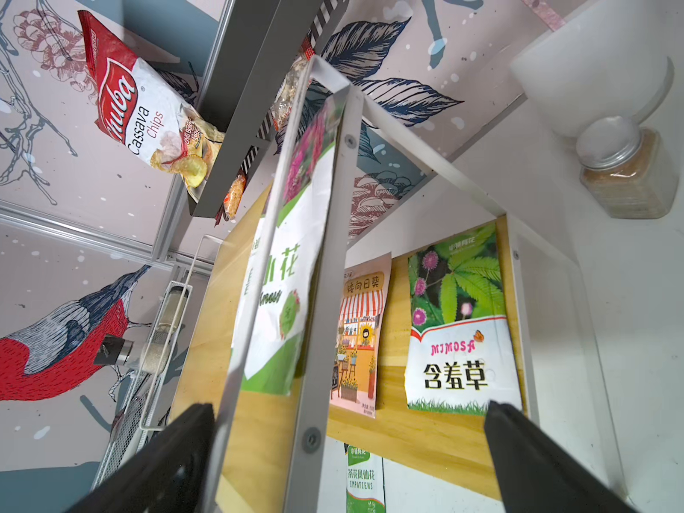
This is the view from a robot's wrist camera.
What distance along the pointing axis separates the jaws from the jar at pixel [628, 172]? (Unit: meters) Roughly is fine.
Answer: 0.19 meters
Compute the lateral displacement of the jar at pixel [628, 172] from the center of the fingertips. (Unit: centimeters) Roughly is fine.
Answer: 24 centimeters right
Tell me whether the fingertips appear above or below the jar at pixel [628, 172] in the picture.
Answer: below
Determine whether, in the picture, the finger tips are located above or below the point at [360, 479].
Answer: above
